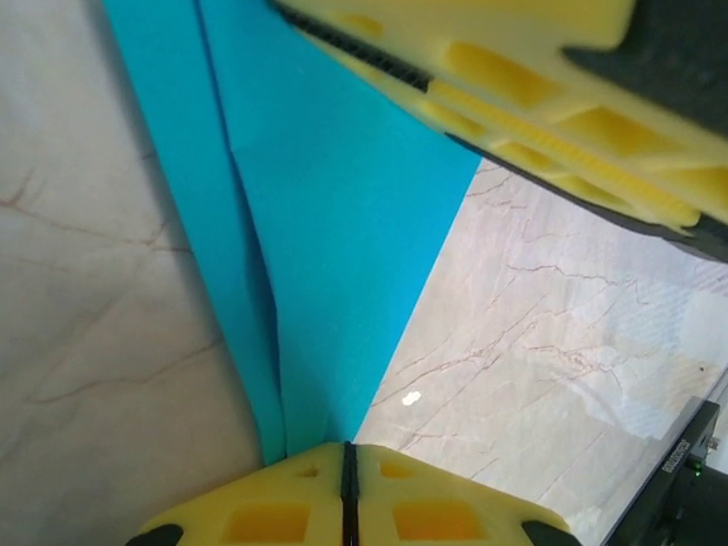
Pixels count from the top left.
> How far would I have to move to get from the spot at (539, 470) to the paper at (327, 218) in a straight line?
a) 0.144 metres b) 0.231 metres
a
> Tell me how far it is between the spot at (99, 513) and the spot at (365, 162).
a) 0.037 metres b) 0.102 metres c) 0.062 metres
c
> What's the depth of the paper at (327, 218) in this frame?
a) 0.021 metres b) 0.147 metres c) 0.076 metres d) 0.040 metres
c
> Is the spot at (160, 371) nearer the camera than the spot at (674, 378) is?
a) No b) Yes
b
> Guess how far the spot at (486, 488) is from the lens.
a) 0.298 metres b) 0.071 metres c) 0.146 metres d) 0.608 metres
b
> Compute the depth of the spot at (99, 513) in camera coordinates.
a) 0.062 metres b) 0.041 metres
a
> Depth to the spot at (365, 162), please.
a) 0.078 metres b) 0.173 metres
a
